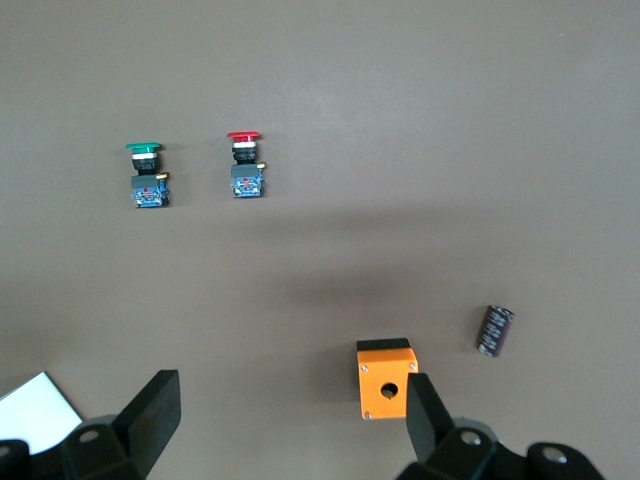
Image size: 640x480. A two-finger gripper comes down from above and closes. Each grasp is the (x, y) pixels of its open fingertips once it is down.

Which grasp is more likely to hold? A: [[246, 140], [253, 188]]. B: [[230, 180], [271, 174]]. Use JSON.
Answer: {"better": "B", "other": "too_narrow"}

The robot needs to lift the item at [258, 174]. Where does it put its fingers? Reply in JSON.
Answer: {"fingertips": [[226, 165], [273, 163]]}

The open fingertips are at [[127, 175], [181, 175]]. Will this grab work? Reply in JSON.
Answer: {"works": true}

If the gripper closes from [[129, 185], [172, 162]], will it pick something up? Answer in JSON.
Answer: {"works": true}

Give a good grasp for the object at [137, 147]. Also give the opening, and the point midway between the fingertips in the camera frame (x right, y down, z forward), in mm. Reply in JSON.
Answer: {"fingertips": [[129, 186], [175, 165]], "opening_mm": 69, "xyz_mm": [-216, -83, 490]}

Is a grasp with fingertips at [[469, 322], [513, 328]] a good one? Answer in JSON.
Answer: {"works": true}

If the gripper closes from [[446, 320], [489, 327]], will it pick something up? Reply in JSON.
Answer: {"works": false, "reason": "finger_hits_object"}

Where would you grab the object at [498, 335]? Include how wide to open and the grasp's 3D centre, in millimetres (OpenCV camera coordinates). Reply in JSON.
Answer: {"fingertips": [[470, 322], [508, 337]], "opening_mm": 56, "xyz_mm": [225, 119, 518]}

